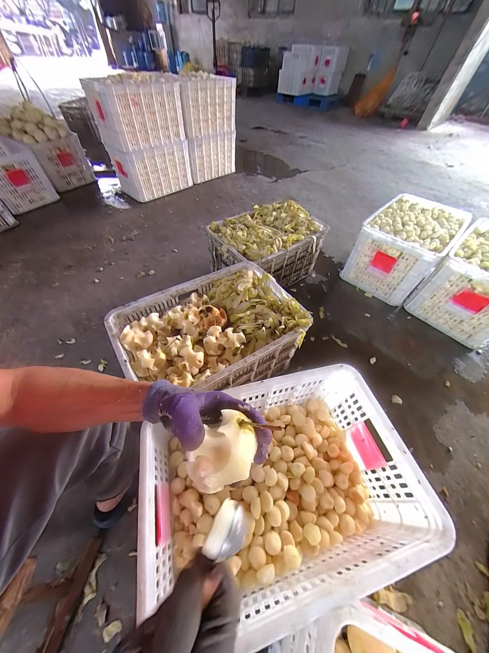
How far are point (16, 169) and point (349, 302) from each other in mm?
2313

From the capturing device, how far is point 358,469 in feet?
1.866

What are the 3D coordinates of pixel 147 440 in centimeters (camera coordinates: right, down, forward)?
(-19.0, 22.3, 42.7)

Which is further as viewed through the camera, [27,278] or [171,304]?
[27,278]

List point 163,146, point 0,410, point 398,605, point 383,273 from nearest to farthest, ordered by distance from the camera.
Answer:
point 0,410
point 398,605
point 383,273
point 163,146

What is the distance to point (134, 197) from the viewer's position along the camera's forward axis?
169.5 centimetres

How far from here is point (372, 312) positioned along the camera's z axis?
3.562ft

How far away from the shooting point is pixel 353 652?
42.6 cm

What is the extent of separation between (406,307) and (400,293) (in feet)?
0.275

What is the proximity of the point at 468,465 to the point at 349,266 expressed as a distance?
907 mm

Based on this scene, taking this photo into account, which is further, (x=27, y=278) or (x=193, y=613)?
(x=27, y=278)

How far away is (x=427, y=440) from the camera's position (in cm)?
74.5

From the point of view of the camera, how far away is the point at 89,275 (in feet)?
3.781

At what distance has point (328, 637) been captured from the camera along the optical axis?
1.003 feet

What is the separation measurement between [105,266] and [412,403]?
156.8cm

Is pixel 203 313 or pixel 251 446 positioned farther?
pixel 203 313

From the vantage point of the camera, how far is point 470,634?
0.501m

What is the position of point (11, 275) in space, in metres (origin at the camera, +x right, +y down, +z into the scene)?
(-1.206, -0.262, 1.132)

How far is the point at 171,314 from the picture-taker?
0.683 meters

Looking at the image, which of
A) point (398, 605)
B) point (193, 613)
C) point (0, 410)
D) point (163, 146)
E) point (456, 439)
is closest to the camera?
point (193, 613)

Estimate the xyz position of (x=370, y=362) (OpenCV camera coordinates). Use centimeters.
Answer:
(52.9, 15.0, 91.6)

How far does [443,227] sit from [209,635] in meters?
1.453

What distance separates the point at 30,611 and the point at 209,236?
3.986ft
